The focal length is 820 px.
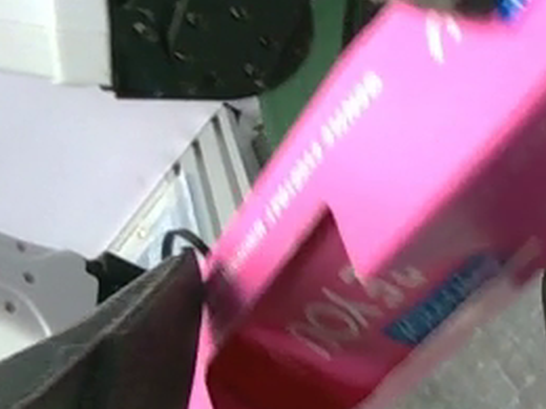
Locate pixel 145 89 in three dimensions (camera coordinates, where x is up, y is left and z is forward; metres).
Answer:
(0.038, 0.041, 0.274)

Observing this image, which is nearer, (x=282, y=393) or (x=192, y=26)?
(x=282, y=393)

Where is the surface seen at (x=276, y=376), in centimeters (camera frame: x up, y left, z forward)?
(-2.9, -0.1, 14.4)

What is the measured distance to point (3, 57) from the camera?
0.269m

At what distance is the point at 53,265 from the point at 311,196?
1.075 feet

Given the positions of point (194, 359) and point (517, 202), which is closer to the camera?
point (517, 202)

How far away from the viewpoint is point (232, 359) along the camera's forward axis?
0.467ft

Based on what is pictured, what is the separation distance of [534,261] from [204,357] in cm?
6.0

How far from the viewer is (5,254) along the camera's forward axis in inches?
15.86

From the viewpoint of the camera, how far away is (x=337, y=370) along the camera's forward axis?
0.460 feet

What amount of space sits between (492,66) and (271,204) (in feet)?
0.172

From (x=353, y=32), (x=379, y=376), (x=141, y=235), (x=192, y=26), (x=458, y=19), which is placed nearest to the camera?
(x=458, y=19)

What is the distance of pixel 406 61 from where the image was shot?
0.312ft

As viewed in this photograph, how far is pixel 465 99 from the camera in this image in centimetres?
8.4

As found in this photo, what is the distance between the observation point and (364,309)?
4.96 inches

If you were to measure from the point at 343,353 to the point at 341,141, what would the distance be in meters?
0.043

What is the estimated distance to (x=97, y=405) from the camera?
0.099 meters

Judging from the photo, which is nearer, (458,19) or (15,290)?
(458,19)

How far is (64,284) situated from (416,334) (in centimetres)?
31.7

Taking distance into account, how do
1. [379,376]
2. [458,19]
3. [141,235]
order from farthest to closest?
[141,235] → [379,376] → [458,19]

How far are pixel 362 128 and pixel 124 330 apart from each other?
41mm

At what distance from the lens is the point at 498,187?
8.8 cm

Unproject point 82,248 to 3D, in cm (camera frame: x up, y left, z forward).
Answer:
(-4.1, 17.6, 80.8)
